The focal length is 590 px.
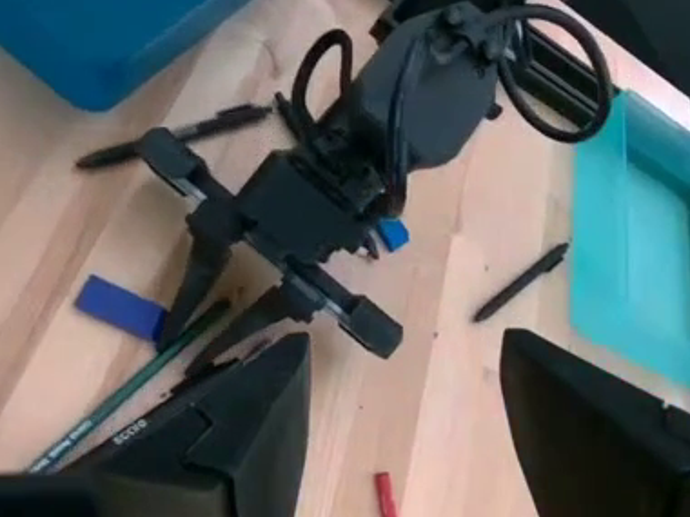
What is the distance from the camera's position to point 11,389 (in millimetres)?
295

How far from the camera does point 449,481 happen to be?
15.47 inches

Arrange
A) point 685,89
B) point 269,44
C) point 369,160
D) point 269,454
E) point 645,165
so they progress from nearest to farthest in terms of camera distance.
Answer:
point 269,454 → point 369,160 → point 269,44 → point 645,165 → point 685,89

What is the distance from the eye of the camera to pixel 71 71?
34.4cm

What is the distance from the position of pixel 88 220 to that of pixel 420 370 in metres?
0.237

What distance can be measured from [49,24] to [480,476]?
39.0cm

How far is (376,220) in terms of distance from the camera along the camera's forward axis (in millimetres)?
310

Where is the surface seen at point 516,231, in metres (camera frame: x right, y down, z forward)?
(0.150, -0.024, 0.516)

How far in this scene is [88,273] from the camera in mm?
333

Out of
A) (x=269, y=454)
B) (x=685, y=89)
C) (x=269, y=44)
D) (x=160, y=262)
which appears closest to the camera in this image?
(x=269, y=454)

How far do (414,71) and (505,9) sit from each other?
0.204 ft

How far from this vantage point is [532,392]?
0.091 m

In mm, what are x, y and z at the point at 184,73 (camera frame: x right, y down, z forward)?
(-113, -130, 413)

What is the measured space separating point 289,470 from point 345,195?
223 millimetres

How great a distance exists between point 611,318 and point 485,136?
0.195m

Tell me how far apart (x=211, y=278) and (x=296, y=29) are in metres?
0.248

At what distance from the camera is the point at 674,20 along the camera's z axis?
1.793 metres

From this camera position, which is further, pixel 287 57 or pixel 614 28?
pixel 614 28

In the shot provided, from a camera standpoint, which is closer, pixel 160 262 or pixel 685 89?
pixel 160 262

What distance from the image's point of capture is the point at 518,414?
9.7 cm

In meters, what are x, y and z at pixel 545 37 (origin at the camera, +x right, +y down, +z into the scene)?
(0.215, -0.237, 0.625)

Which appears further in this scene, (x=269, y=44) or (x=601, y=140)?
(x=601, y=140)

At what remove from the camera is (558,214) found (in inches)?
21.73
